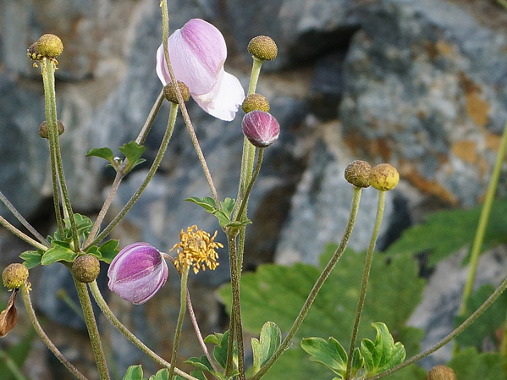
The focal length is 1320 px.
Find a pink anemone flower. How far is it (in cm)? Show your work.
Pixel: (202, 68)
Opposite edges: (179, 29), (232, 118)
Span in the image = √((232 - 179)² + (118 - 29)²) = 104 px
Physical span ≈ 5.1 cm
Depth = focal length · physical span / span in the image = 1320 · 5.1 / 104 = 64.7 cm
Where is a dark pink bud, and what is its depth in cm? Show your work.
Pixel: (137, 272)
Opposite edges: (119, 294), (156, 249)
Span in the image = √((156 - 119)² + (294 - 249)²) = 58 px
Physical span ≈ 2.8 cm
Depth = focal length · physical span / span in the image = 1320 · 2.8 / 58 = 63.7 cm
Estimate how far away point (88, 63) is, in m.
1.49
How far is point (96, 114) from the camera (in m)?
1.49
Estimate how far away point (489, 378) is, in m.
0.86
